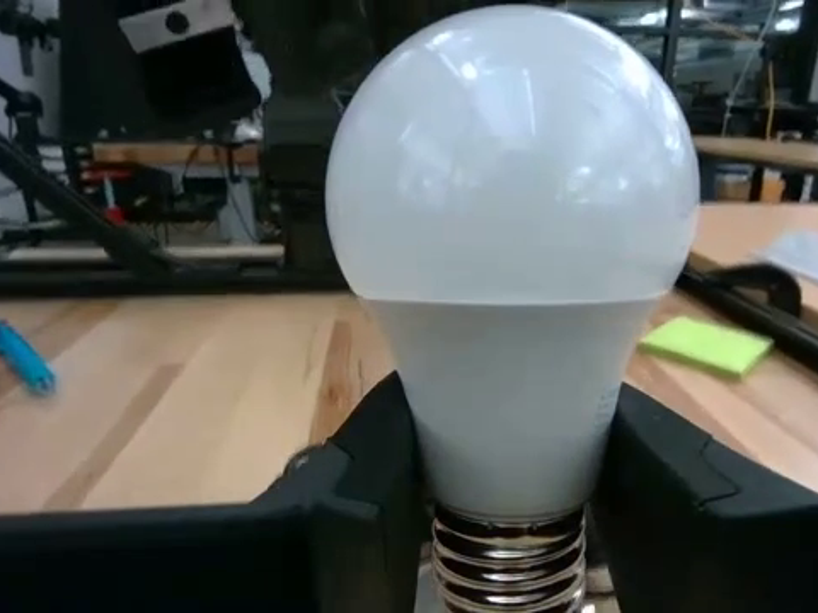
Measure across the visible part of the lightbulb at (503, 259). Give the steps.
Real size ≈ 4.9 cm
Endpoints: (327, 189), (646, 317)
Size in pixels = √((646 − 327)² + (317 − 189)²) = 344 px
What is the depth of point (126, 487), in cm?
24.8
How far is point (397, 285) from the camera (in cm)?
7.5
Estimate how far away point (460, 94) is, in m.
0.070
